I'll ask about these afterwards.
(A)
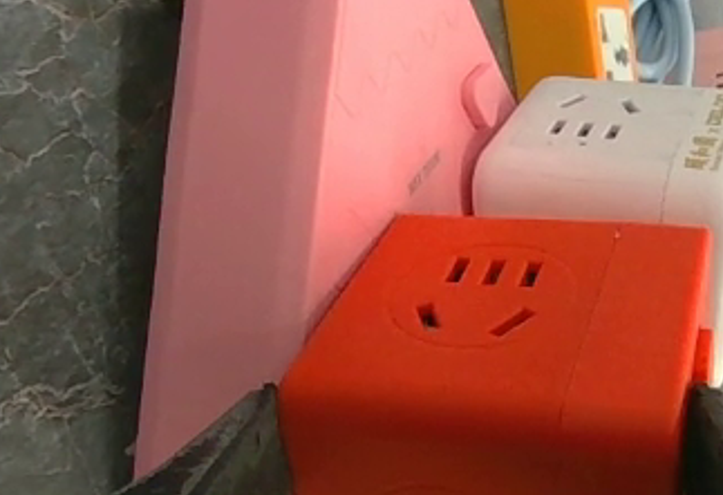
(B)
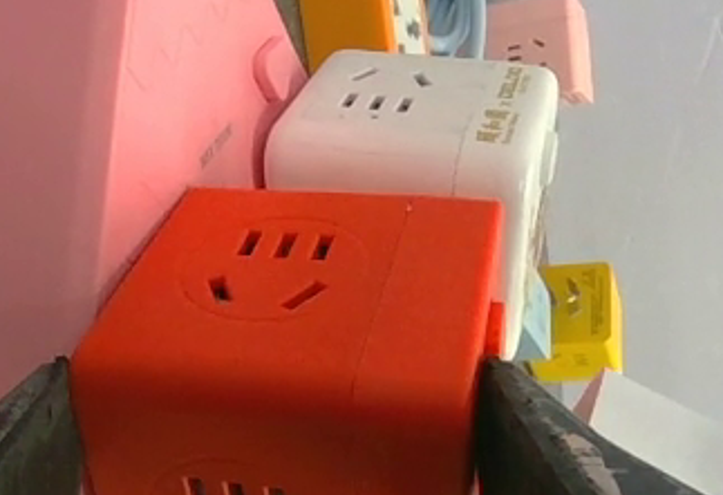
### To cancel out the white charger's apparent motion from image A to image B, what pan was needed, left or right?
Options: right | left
left

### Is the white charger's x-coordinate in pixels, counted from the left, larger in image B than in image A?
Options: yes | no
no

